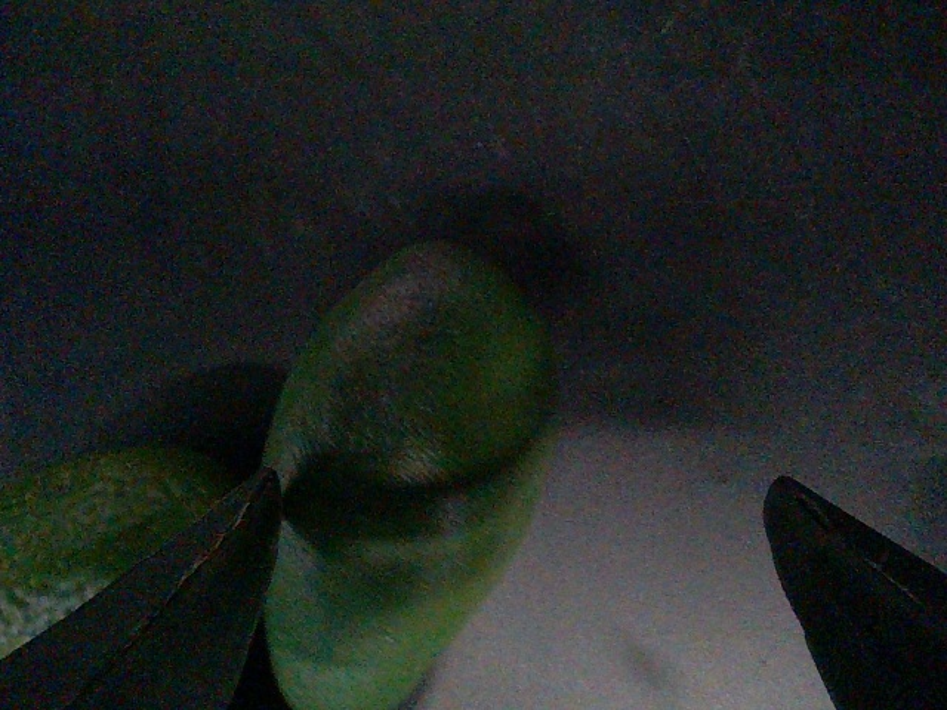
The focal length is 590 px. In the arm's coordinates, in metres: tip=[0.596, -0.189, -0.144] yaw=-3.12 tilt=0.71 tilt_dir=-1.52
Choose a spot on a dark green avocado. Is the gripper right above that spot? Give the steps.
Dark green avocado: at (401, 474)
Going straight down, the gripper lands at: (518, 493)
Error right in the picture ~ -0.019 m
Error up in the picture ~ 0.003 m
Picture right, in the arm's axes = (cos(yaw), sin(yaw)) = (cos(-3.12), sin(-3.12)) = (-1.000, -0.022)
Picture up, in the arm's axes = (-sin(yaw), cos(yaw)) = (0.022, -1.000)
Move = error right * picture right + error up * picture up = -0.019 * (-1.000, -0.022) + 0.003 * (0.022, -1.000) = (0.019, -0.003) m
New position = tip + move = (0.596, -0.189) + (0.019, -0.003) = (0.615, -0.192) m
Distance to move = sqrt(0.019**2 + (-0.003)**2) = 0.019 m
Lined up (within 0.02 m)? 0.019 < 0.02, so yes
